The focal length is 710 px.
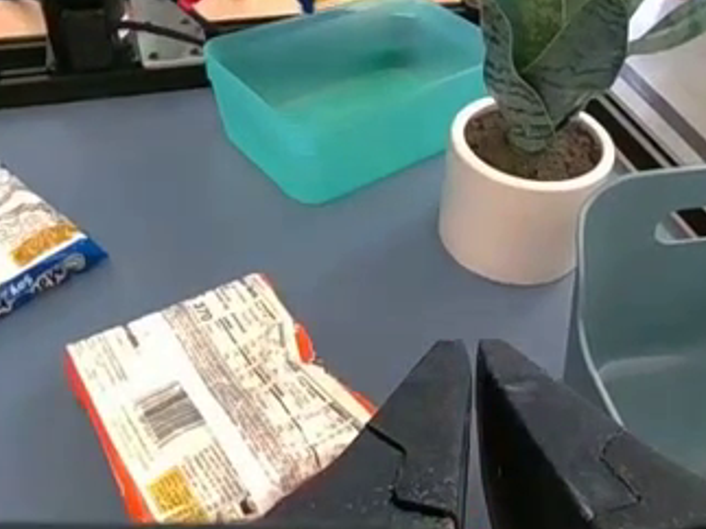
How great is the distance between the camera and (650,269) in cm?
33.4

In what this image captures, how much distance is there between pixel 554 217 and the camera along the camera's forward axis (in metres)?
0.381

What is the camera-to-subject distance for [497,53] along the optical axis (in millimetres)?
353

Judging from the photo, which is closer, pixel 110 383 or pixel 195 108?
pixel 110 383

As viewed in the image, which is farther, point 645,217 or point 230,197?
point 230,197

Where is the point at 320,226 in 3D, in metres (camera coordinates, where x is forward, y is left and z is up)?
(0.451, 0.019, 0.024)

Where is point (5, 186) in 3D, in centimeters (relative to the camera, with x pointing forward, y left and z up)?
(42.1, 19.4, 4.4)

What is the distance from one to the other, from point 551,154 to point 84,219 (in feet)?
0.921

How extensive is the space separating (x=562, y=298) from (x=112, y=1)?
376 millimetres

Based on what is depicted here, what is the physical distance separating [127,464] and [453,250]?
8.63 inches

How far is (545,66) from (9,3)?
1.729 feet

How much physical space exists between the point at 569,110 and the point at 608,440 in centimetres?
31.9

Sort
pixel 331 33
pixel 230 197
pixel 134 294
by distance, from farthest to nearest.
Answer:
pixel 331 33 → pixel 230 197 → pixel 134 294

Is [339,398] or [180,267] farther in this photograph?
[180,267]

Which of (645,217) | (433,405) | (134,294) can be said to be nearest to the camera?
(433,405)

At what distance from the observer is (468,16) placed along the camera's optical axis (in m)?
0.646

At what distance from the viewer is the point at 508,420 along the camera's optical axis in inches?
3.24

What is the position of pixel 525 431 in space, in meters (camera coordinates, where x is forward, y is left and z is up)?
(0.076, -0.019, -0.018)

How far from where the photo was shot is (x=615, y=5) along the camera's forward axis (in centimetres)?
28.9

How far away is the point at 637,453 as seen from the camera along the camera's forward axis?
0.069 meters

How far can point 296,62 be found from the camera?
54.0cm

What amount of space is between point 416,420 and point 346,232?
1.216 feet

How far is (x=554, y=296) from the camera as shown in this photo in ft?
1.346
